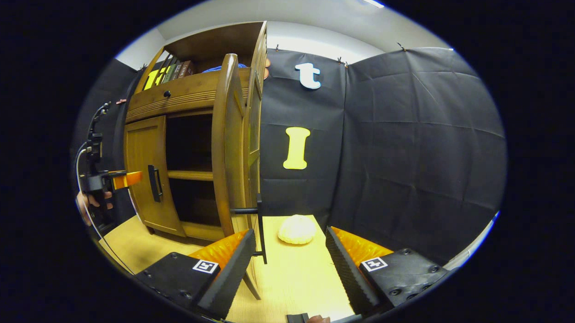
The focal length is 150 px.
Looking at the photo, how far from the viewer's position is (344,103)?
3.315 ft

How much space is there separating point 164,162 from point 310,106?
930 millimetres

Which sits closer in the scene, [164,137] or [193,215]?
[164,137]

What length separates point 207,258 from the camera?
0.241 ft

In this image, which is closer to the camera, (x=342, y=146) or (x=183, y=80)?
(x=183, y=80)

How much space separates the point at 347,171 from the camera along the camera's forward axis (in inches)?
39.01

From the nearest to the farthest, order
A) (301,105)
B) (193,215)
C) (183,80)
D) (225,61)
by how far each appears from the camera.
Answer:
(225,61) → (183,80) → (193,215) → (301,105)

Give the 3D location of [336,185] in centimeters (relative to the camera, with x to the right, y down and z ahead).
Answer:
(38.6, 21.3, 108.6)

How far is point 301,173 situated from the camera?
102.6 centimetres

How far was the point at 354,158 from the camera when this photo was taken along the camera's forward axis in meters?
0.94

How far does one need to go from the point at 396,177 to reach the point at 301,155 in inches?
25.00

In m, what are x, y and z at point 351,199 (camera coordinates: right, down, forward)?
(0.454, 0.305, 0.947)

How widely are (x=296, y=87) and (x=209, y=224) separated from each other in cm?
108.1

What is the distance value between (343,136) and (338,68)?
2.290 feet

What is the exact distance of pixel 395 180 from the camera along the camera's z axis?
650mm

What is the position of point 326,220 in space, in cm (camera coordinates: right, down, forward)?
(33.6, 58.3, 114.6)

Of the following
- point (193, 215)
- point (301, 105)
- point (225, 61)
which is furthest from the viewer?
point (301, 105)

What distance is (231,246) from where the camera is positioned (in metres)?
0.10

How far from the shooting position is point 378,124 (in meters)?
0.76

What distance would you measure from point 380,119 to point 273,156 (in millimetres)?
749

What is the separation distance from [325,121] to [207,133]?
2.596 ft

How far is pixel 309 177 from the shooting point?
1045 millimetres

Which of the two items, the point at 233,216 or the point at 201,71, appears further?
the point at 201,71
